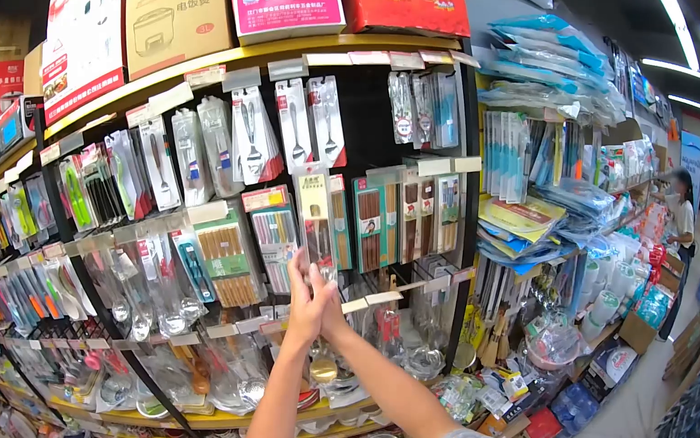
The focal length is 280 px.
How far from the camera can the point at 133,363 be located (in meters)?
0.646

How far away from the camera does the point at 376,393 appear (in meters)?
0.398

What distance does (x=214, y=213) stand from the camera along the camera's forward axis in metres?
0.563

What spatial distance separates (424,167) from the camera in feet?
2.159

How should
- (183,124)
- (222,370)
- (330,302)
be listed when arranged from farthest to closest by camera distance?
(222,370) > (183,124) > (330,302)

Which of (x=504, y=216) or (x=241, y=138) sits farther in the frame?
(x=504, y=216)

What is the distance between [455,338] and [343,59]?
3.280 ft

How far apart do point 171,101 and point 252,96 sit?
18.1 centimetres

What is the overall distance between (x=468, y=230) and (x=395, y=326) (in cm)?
46.5

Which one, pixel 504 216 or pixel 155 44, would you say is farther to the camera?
pixel 504 216

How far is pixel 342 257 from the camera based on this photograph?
87.7 cm

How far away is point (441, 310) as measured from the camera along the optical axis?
98.6 centimetres

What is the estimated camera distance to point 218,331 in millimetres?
694

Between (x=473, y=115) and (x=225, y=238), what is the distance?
0.725 m

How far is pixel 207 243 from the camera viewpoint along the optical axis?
0.636 m

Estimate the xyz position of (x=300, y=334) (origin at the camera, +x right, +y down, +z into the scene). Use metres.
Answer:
(-0.072, 0.173, 0.389)

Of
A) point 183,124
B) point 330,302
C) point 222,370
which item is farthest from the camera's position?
point 222,370

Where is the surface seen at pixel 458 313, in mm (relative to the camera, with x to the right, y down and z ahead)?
(402, 337, 919)

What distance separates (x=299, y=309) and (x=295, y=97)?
44.4 cm

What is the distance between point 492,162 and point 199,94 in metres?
0.854

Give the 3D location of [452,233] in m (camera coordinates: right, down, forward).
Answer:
(0.332, 0.043, 0.863)

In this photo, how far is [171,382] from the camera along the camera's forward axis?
80.3 cm
